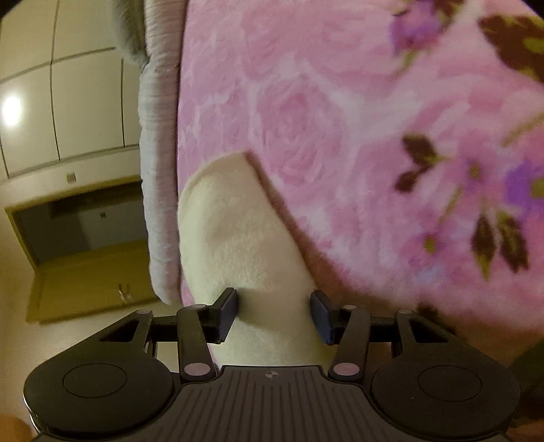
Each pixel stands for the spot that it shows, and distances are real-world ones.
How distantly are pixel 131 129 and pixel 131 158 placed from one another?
0.878 ft

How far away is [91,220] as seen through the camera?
2.75 meters

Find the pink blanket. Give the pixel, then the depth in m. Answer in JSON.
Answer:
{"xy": [374, 136], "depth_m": 0.135}

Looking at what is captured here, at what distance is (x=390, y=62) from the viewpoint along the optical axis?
0.11 metres

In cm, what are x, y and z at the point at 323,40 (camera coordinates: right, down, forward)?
(3.8, -14.5, 14.5)

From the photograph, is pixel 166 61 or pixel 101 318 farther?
pixel 101 318

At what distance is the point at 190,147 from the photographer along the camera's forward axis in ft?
1.80

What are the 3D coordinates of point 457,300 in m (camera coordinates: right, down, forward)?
(0.095, 0.033, 0.103)

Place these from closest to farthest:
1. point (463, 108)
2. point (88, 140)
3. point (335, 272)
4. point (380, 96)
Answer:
point (463, 108)
point (380, 96)
point (335, 272)
point (88, 140)

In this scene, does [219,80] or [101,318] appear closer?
[219,80]

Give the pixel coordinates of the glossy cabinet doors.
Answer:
(68, 102)

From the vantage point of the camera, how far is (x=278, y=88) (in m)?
0.21

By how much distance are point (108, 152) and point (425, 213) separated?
2320mm

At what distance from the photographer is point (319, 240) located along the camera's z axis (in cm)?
20.5

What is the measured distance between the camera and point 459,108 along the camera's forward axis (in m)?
0.08

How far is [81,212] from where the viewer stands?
2.61m

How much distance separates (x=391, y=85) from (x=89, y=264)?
2786mm

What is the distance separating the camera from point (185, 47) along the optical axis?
1.592 ft

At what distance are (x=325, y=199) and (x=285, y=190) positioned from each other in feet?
0.19
